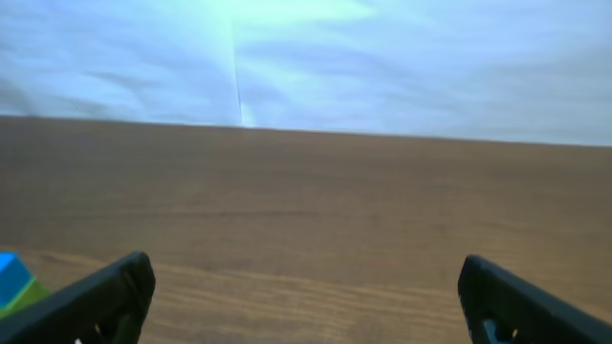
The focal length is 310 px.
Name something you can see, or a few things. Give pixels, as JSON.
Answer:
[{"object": "blue cube", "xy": [11, 272]}]

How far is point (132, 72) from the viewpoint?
0.674 meters

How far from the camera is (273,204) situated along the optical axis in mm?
488

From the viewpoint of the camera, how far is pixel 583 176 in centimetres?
54.5

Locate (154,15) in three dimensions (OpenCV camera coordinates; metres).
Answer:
(-0.290, -0.309, 0.600)

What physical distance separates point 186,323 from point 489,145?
2.070ft

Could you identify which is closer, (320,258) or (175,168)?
(320,258)

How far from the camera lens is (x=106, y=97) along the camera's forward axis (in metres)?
0.721

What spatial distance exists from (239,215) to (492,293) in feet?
1.349

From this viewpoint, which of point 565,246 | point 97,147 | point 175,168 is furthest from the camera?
point 97,147

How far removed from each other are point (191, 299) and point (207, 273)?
3.8 centimetres

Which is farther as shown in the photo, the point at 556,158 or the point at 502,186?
the point at 556,158

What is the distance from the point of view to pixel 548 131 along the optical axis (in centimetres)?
63.2

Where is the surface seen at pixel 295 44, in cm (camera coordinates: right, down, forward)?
(-1.8, -25.0, 59.6)

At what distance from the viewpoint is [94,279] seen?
0.252 feet

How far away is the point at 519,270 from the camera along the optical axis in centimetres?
37.6

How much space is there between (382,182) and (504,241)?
195mm

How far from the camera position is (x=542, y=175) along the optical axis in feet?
1.802
